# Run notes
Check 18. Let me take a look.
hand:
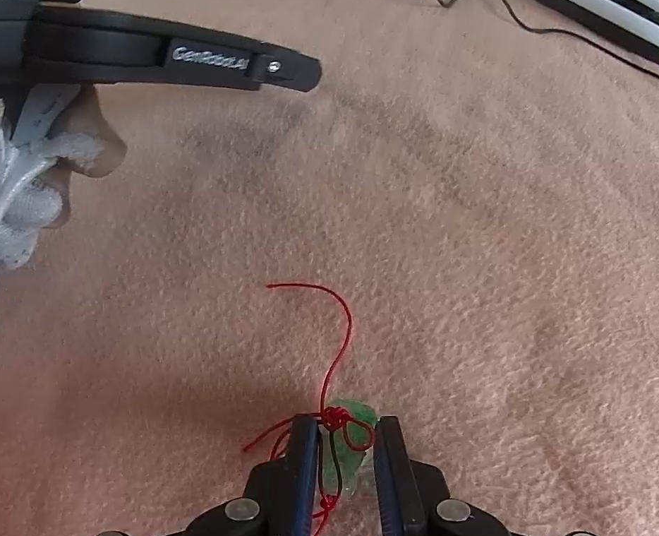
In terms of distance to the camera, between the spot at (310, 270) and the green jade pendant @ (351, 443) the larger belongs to the spot at (310, 270).
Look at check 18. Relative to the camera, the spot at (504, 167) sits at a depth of 190 mm.
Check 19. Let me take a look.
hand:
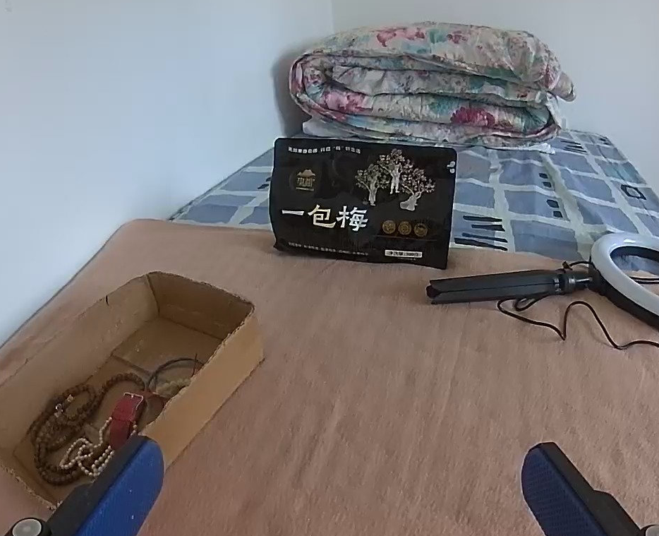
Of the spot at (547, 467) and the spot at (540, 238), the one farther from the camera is the spot at (540, 238).
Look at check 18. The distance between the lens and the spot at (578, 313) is 146 mm.
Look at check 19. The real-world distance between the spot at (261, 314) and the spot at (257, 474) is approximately 211 mm.
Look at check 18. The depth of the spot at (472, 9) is 304 mm.
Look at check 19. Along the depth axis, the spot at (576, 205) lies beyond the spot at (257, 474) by 440 mm.
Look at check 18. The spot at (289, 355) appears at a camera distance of 145 mm.
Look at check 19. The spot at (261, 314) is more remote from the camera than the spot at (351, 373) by 88 mm.
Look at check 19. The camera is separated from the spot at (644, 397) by 330 mm.
